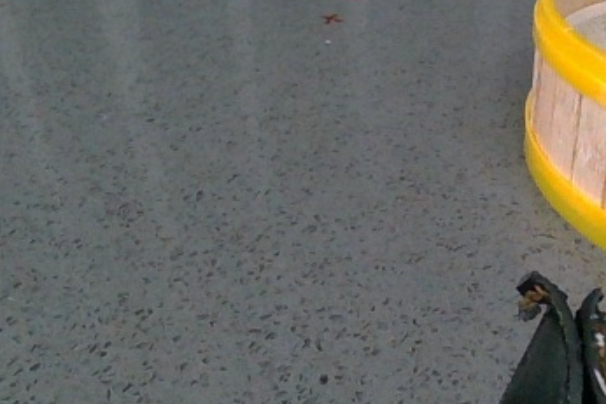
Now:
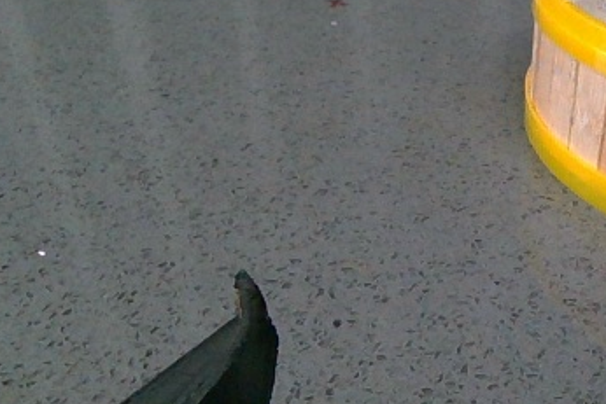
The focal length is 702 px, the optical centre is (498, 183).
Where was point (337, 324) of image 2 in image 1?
[323, 380]
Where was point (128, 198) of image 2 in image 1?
[106, 236]
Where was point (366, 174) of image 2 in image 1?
[358, 208]
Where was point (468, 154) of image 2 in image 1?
[465, 186]
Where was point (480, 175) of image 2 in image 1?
[478, 210]
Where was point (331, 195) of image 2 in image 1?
[321, 232]
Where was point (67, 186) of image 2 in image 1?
[42, 222]
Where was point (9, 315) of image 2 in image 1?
out of view
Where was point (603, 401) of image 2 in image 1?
out of view
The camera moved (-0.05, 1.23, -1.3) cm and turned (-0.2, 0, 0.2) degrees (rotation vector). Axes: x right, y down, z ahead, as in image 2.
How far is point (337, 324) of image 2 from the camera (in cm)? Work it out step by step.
In image 1: (323, 380)
Lens distortion: small
Without the rotation = (323, 380) rotated by (0.2, 0, -0.2) degrees = (324, 378)
Shift in y = 378 - 324 = 54 px
Pixels from centre = 378 - 183 = 195 px
Depth = (focal length × move down - pixels from centre × move ahead) / shift = (702 × 1.23 - 195 × (-1.3)) / 54 = (863.46 - (-253.5)) / 54 = 1116.96 / 54 = 20.7 cm
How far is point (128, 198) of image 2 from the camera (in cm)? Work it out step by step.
In image 1: (106, 236)
Lens distortion: small
Without the rotation = (106, 236) rotated by (0.2, 0, -0.2) degrees = (106, 235)
Shift in y = 235 - 198 = 37 px
Pixels from centre = 235 - 183 = 52 px
Depth = (focal length × move down - pixels from centre × move ahead) / shift = (702 × 1.23 - 52 × (-1.3)) / 37 = (863.46 - (-67.6)) / 37 = 931.06 / 37 = 25.2 cm
